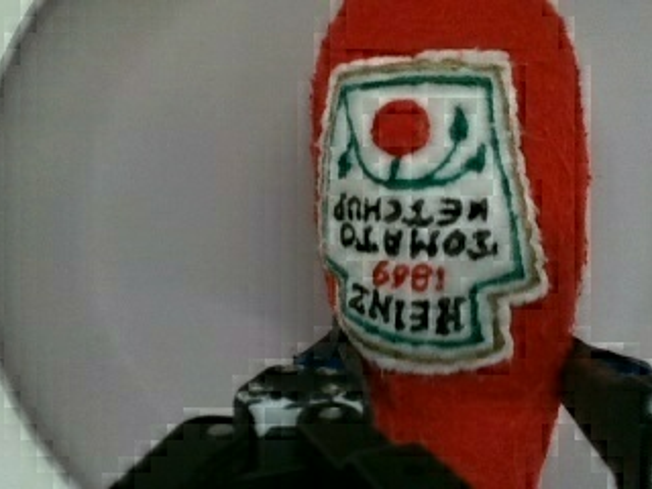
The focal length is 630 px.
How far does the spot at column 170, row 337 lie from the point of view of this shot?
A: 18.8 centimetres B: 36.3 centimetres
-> A
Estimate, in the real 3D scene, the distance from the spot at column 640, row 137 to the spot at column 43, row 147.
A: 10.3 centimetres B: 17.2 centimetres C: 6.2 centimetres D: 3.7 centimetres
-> B
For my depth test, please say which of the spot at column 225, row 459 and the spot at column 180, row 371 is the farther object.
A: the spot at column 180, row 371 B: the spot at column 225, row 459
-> A
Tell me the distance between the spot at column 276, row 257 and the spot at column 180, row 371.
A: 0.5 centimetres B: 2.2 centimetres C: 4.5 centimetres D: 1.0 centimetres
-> C
